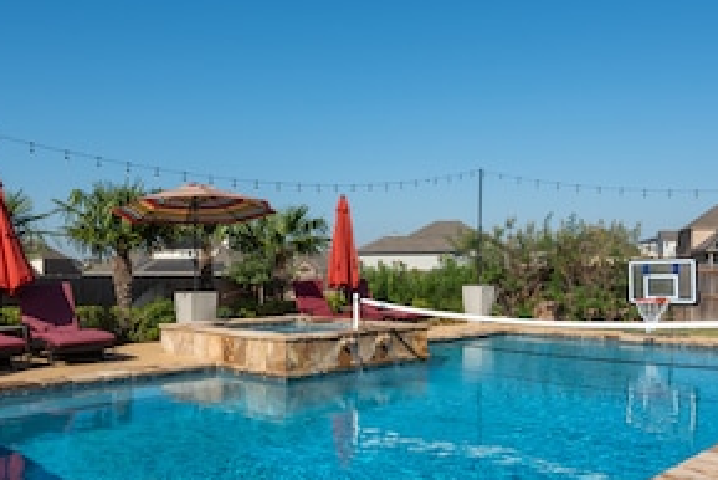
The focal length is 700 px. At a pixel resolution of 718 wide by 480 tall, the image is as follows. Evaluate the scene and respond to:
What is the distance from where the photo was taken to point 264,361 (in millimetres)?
9573

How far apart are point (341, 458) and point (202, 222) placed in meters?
6.82

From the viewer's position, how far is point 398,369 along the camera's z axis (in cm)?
1077

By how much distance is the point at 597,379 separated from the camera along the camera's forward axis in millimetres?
10072

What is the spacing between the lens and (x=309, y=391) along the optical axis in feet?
29.1

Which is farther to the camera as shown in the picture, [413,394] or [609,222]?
[609,222]

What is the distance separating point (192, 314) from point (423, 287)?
799cm

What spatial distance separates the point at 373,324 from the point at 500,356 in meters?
2.35

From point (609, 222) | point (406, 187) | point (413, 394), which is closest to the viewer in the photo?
point (413, 394)

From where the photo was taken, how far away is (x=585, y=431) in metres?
7.01

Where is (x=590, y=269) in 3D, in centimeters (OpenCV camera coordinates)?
(533, 74, 1656)

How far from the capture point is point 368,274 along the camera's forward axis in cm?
1853

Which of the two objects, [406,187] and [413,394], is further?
[406,187]

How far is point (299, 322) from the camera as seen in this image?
13.6 metres

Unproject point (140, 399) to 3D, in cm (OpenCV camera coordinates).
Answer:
(-266, 194, 822)

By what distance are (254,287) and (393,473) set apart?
11798mm

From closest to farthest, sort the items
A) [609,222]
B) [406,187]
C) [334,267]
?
[334,267], [609,222], [406,187]

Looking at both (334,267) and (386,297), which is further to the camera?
(386,297)

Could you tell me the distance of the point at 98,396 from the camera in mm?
8187

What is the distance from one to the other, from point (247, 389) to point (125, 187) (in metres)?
8.40

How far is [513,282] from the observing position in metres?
17.5

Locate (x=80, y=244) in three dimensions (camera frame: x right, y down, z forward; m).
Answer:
(-6.29, 0.15, 15.39)

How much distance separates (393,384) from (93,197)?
9.07m
